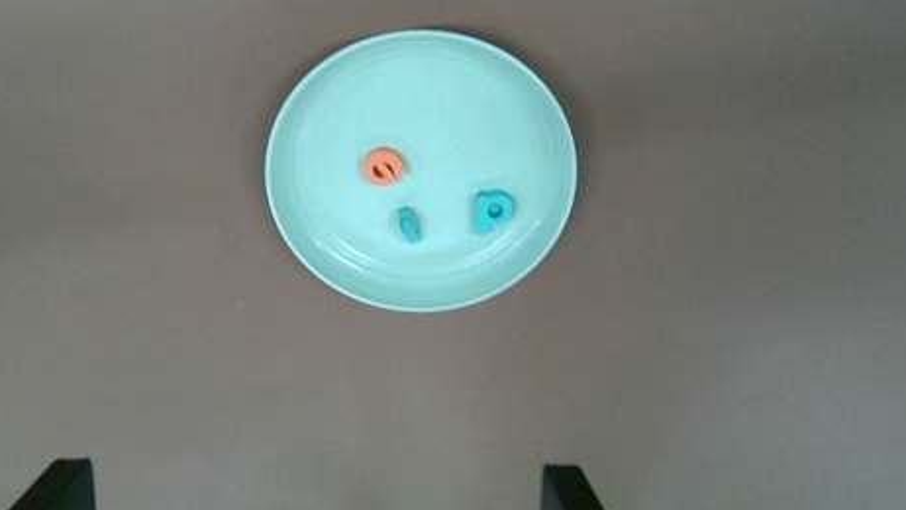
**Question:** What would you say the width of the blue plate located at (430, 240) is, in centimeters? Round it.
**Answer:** 20 centimeters

